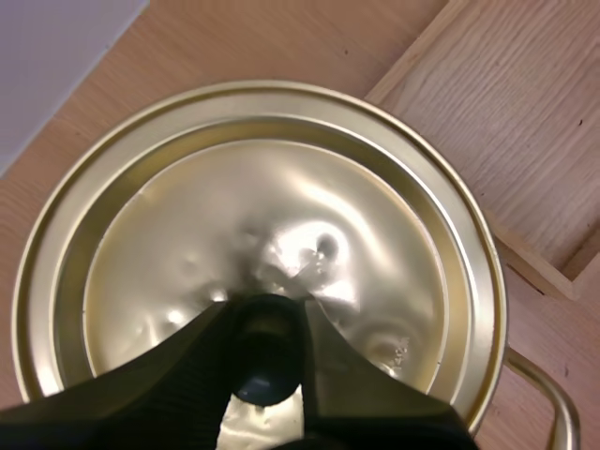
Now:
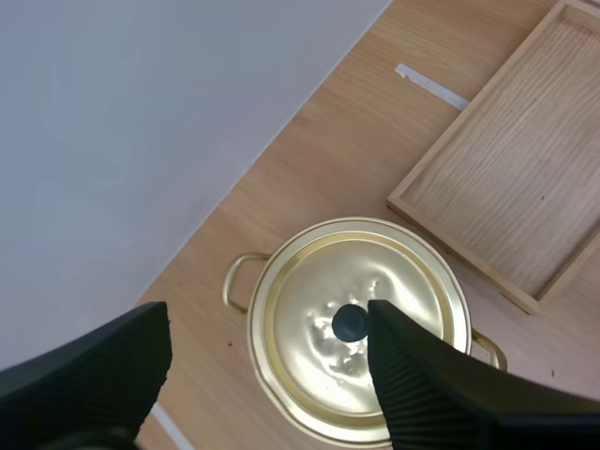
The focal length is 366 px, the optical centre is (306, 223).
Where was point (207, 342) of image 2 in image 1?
hidden
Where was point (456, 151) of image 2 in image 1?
[461, 39]
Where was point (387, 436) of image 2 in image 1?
out of view
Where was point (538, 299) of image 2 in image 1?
[571, 278]
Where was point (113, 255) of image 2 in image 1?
out of view
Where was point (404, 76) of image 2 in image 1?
out of view
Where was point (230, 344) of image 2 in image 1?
hidden
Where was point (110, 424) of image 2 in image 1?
on the gripper
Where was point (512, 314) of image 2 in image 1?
[521, 294]
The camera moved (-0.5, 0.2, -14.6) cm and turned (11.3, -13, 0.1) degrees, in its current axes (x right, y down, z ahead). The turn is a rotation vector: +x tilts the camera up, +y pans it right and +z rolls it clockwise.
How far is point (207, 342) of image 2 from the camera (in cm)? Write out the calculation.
Same point in image 1: hidden, so can't triangulate
Estimated depth ≈ 38.2 cm
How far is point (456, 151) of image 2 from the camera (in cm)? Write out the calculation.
Same point in image 1: (461, 39)
Lens distortion: small
Corrected for the turn = (461, 39) rotated by (-11.3, 13, -0.1) degrees = (553, 105)
Parallax in x = 553 - 456 = 97 px
Pixels from centre = 553 - 306 = 247 px
Depth = (focal length · move right - pixels from centre · move ahead) / parallax = (366 · (-0.5) - 247 · (-14.6)) / 97 = (-183 - (-3606.2)) / 97 = 3423.2 / 97 = 35.3 cm
